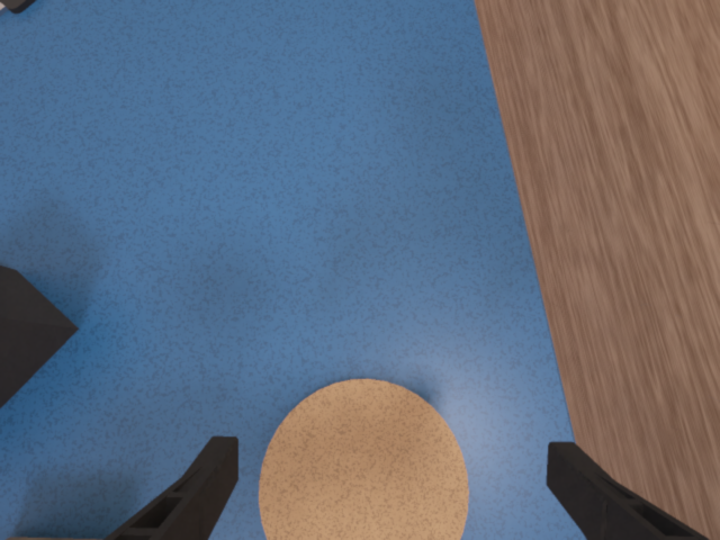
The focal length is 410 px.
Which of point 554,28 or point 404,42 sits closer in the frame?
point 404,42

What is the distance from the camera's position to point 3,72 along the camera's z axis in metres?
0.24

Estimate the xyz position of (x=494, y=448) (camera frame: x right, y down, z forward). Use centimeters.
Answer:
(6.3, 8.4, 19.2)

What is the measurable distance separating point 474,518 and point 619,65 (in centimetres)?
39.9

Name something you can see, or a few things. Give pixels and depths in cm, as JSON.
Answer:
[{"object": "coaster", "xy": [363, 468], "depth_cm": 18.6}, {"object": "key", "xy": [15, 6], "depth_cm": 24.3}]

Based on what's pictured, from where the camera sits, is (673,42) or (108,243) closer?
(108,243)

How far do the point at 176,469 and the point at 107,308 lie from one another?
0.282 ft

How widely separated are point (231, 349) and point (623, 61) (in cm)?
41.1

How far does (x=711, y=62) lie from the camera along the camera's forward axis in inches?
11.19

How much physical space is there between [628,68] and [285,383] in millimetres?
397

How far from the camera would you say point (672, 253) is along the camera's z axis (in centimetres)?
33.7

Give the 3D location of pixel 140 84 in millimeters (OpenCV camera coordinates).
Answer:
(-127, -107, 236)

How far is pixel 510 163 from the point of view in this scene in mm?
227

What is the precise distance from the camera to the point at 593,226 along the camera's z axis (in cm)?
43.7

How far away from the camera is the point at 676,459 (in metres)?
0.36

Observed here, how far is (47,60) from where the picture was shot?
0.783 ft

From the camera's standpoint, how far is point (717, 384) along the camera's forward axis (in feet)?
1.01

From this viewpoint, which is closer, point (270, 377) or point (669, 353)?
point (270, 377)
